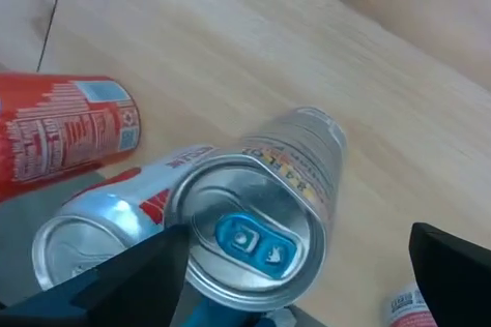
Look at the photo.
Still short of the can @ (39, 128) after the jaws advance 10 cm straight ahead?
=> No.
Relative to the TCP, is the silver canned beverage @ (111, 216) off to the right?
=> No.
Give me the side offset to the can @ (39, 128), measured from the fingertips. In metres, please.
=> left 0.126
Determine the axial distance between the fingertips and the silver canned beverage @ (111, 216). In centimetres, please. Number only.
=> 2.6
